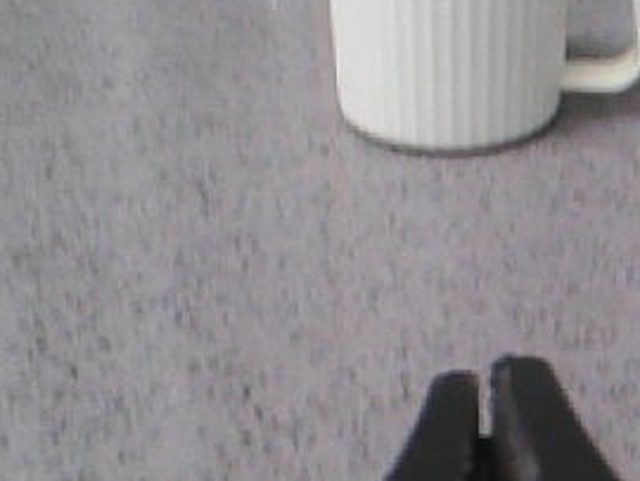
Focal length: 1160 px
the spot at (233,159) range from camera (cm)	38
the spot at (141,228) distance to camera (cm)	34
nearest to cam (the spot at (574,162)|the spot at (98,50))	spot at (574,162)
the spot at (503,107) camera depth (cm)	36
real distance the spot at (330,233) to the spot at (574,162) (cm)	9
